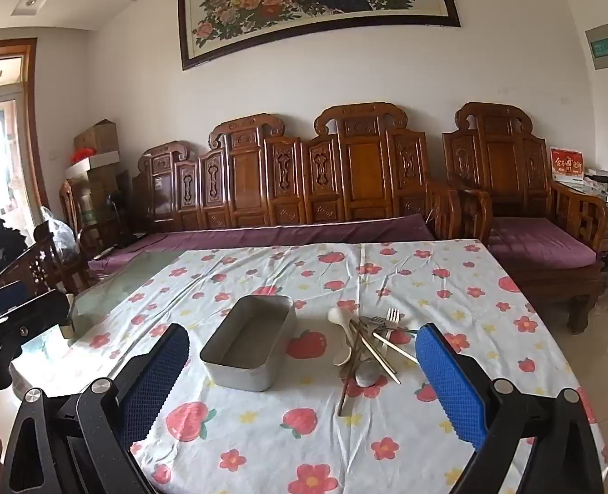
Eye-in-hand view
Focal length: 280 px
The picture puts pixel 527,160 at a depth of 1.175 m.
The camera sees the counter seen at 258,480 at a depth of 0.251 m.
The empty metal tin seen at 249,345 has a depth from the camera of 0.506 m.
